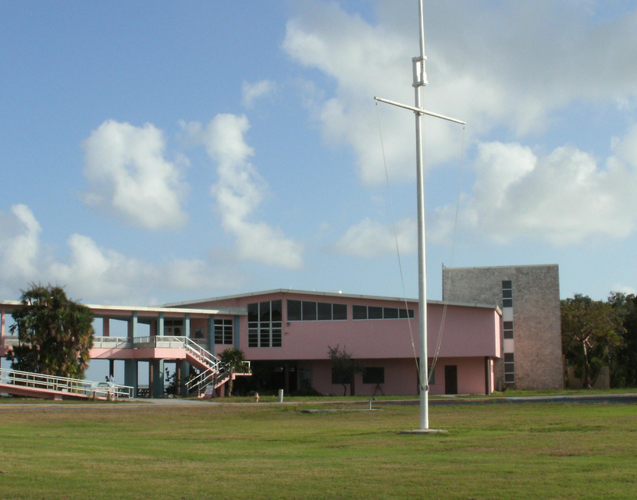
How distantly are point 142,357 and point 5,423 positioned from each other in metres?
27.5

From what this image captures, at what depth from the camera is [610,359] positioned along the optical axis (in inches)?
2948

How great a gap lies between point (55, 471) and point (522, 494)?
5.49 meters

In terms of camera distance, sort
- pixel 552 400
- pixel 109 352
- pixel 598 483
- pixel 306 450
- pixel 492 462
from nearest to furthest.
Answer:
pixel 598 483 → pixel 492 462 → pixel 306 450 → pixel 552 400 → pixel 109 352

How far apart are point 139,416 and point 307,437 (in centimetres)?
1067

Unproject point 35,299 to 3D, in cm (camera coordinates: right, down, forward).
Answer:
(-1338, 238, 4282)

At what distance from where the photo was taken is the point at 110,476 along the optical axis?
1063 cm

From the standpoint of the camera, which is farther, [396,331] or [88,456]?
[396,331]

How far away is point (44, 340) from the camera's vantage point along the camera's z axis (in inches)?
1685

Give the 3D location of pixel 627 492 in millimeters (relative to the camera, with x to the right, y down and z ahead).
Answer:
(2997, 2357, 9334)

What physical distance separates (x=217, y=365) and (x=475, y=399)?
16.0 meters

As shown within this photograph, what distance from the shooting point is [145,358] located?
49.8 meters

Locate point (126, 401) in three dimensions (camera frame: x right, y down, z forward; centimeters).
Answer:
(-882, 693, 4202)

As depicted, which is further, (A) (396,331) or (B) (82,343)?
(A) (396,331)

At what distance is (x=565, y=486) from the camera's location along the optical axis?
32.2 ft

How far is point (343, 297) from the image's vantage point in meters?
55.4

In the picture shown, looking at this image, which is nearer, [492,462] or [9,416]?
[492,462]

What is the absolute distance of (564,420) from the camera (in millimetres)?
22779

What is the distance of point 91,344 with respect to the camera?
44649 mm

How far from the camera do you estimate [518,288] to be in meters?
65.4

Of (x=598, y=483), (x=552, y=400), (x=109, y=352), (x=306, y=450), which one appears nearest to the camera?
(x=598, y=483)

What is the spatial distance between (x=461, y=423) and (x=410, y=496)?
13648 millimetres

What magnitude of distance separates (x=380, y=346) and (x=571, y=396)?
515 inches
